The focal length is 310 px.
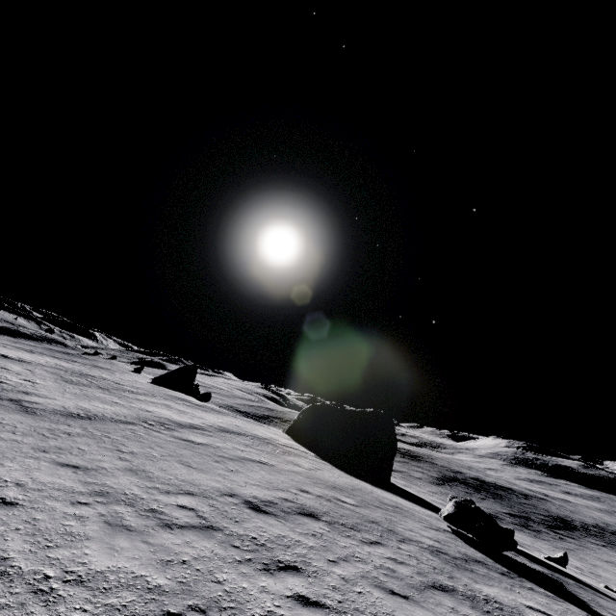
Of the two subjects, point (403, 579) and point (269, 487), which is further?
point (269, 487)

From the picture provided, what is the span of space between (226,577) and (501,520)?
2266 inches

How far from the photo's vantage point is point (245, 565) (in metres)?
6.04

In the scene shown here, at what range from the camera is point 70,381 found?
27953 mm

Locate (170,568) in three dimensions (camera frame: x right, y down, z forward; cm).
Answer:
(-238, 451, 534)

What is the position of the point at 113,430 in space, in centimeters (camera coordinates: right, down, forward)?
(-911, 573, 1439)

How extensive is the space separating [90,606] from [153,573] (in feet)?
3.78

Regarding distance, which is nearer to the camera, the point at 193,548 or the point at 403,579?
the point at 193,548

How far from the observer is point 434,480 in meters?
60.4

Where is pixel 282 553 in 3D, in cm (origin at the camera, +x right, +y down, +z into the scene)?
(-57, 548, 687)

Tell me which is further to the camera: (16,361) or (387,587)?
(16,361)

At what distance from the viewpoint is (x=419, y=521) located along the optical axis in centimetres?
1342

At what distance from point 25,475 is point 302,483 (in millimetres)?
9829

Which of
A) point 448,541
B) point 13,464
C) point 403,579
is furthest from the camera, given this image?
point 448,541

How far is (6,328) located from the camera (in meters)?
73.5

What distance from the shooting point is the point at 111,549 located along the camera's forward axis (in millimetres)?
5461

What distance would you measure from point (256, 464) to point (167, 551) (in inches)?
378

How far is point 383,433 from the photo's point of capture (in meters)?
33.5

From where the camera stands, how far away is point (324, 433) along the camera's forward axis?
32.3 meters

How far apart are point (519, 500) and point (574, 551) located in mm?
25254

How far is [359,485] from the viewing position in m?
17.0

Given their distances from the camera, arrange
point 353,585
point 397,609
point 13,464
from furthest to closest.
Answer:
point 13,464
point 353,585
point 397,609

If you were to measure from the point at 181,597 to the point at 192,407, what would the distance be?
29.5m
